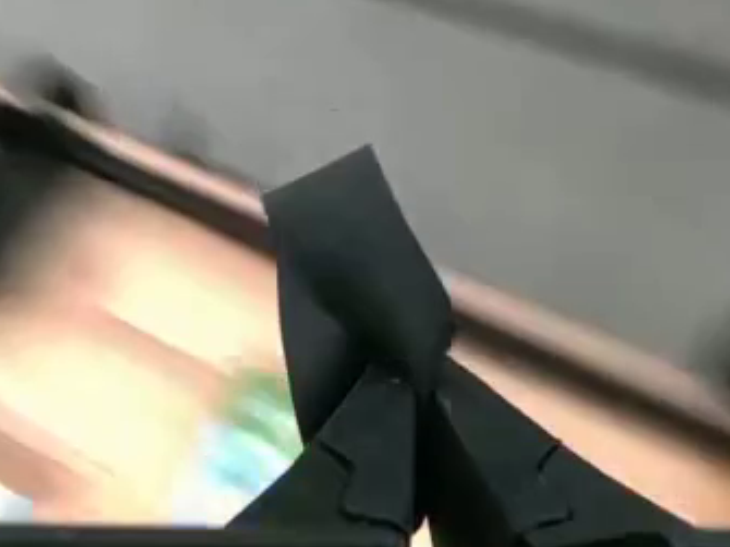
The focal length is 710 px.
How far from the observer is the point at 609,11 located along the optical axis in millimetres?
1959

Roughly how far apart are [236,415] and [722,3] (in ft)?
6.750

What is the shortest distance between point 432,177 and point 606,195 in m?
0.398

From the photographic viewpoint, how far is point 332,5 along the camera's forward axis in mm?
1991

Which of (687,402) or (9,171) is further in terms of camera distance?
(9,171)

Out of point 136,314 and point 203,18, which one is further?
point 203,18

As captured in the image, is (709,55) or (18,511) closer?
(18,511)

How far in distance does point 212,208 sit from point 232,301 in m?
0.079

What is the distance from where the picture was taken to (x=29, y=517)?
0.434 meters

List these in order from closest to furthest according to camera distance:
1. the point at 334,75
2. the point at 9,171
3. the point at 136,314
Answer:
1. the point at 136,314
2. the point at 9,171
3. the point at 334,75

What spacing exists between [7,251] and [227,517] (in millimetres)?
271

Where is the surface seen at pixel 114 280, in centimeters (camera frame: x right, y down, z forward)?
(-18.9, 0.5, 52.7)

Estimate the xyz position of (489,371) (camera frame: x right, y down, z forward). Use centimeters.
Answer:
(8.4, 6.7, 48.8)

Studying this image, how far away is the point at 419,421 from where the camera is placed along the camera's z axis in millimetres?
87

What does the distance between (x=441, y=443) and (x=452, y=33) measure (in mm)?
1969

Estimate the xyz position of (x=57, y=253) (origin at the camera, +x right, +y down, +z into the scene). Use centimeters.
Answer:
(-23.8, -1.5, 53.9)

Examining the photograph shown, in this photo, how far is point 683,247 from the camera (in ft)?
5.081

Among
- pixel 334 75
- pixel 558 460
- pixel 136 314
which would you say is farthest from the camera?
pixel 334 75

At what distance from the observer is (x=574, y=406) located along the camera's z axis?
474 mm

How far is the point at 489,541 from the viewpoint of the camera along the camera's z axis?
0.067 metres

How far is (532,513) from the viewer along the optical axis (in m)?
0.062

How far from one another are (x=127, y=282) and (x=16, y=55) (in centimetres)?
167.0

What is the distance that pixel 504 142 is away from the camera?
5.616 feet
